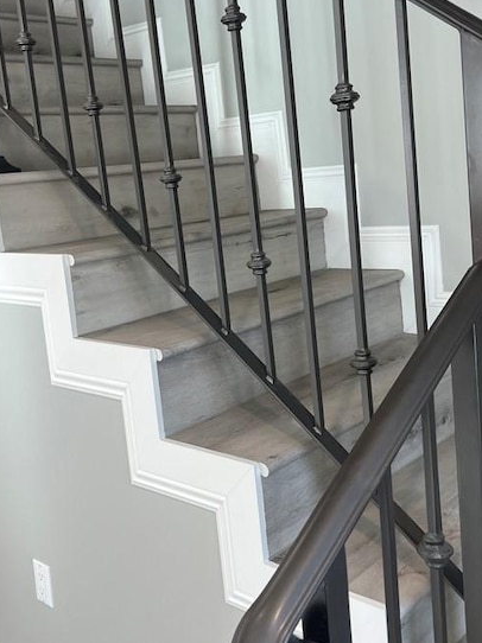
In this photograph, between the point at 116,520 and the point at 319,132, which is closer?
the point at 116,520

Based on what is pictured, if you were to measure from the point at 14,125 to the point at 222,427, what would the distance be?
0.99 metres

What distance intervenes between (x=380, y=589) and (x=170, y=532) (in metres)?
0.48

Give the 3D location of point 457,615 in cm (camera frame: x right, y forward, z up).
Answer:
(42, 155, -57)

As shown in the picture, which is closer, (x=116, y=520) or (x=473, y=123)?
(x=473, y=123)

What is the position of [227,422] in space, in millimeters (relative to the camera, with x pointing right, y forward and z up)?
(-30, 1780, -227)

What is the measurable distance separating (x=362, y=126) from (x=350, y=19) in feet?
1.08

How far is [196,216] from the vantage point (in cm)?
240

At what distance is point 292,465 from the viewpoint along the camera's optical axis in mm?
1624

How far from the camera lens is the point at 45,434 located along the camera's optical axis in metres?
1.99

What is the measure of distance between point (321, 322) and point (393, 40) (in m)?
0.88

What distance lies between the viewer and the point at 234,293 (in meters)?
2.15

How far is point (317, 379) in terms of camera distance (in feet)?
4.99

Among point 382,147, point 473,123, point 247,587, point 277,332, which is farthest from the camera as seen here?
point 382,147

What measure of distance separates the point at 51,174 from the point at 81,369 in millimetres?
560

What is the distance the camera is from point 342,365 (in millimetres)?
2134

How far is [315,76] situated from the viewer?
8.06 feet

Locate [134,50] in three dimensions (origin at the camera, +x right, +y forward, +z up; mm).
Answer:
(-422, 3035, 1074)

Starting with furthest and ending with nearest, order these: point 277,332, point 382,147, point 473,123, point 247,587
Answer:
point 382,147 → point 277,332 → point 247,587 → point 473,123

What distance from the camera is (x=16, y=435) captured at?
6.83ft

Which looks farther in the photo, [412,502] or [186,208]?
[186,208]

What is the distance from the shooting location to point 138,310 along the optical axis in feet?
6.40

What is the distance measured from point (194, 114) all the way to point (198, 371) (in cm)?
136
